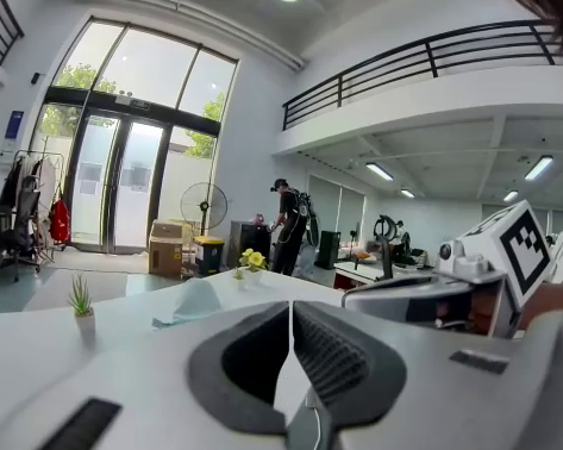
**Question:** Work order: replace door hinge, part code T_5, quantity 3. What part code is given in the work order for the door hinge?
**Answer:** The part code is T_5.

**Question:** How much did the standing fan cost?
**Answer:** Can't tell from the photo

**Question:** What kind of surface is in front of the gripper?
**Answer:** It is a white tabletop.

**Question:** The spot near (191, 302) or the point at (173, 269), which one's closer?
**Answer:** spot near (191, 302)

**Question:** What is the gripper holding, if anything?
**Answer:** Nothing

